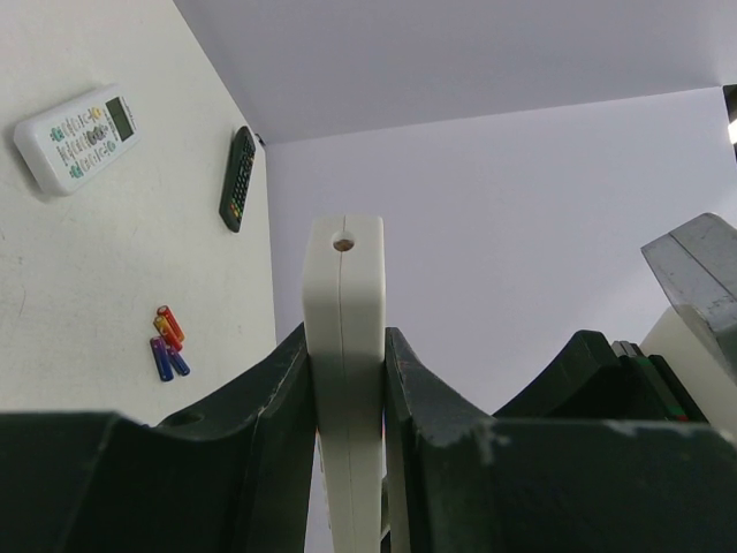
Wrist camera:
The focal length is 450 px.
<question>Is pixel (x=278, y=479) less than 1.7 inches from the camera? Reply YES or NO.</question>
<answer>NO</answer>
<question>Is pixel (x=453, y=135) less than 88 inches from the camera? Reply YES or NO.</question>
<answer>YES</answer>
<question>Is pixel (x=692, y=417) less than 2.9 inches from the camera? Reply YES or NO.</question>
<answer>NO</answer>
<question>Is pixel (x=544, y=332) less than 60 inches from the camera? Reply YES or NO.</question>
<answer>YES</answer>
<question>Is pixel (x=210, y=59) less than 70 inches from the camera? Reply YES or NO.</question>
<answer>YES</answer>
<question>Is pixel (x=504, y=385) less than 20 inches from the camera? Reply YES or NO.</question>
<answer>NO</answer>
